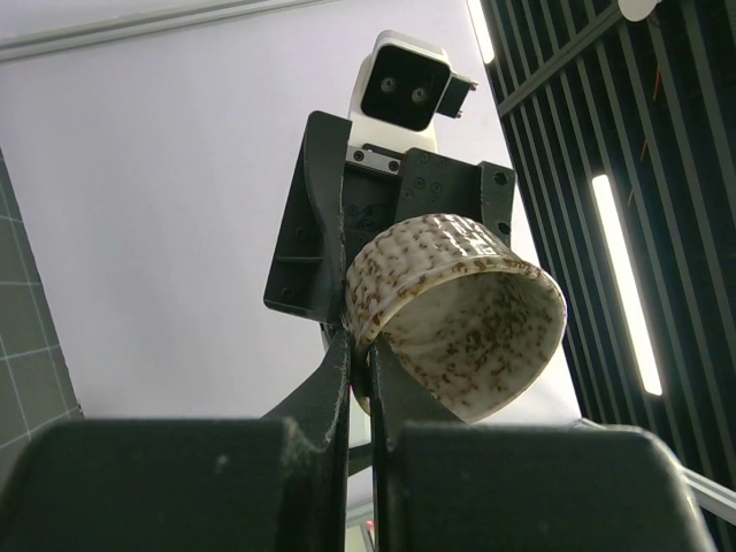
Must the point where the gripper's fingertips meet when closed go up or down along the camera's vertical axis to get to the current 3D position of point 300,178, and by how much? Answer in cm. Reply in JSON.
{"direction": "up", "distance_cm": 6.8}

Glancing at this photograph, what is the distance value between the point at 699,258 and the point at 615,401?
112.3cm

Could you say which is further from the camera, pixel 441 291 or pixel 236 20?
pixel 236 20

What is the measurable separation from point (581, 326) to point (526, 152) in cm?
114.7

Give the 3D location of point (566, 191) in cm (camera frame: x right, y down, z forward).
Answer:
(113.6, -50.1, 258.8)

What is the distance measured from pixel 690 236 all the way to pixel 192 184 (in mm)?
1948

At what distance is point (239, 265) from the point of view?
0.878m

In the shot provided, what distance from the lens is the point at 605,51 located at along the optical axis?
193.9 cm

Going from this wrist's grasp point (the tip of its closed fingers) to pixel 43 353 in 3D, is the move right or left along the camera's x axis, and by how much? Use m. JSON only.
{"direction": "left", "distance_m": 0.511}

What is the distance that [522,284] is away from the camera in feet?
0.515

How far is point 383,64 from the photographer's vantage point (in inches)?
9.38

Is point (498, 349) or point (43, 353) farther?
point (43, 353)

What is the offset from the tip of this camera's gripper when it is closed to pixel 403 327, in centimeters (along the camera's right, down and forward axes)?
(1.7, 0.1, 2.9)

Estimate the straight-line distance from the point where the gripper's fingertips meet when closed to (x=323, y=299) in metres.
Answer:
0.023

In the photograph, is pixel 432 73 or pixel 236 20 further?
pixel 236 20

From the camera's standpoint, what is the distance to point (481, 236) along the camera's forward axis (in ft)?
0.467

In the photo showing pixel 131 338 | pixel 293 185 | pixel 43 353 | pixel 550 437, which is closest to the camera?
pixel 550 437

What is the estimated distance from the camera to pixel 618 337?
2433 millimetres

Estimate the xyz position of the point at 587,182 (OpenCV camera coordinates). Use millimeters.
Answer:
(1167, -515, 2402)

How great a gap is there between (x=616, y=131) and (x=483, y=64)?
1546 mm

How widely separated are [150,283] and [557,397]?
857 millimetres

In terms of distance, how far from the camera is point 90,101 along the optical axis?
831 millimetres

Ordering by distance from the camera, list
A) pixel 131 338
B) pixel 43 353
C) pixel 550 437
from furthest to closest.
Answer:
pixel 131 338, pixel 43 353, pixel 550 437

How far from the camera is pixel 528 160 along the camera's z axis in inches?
113.85

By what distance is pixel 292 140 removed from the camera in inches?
35.03

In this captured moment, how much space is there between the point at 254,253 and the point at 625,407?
2498 mm

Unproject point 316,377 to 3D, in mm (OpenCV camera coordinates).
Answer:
(-11, 21, 97)
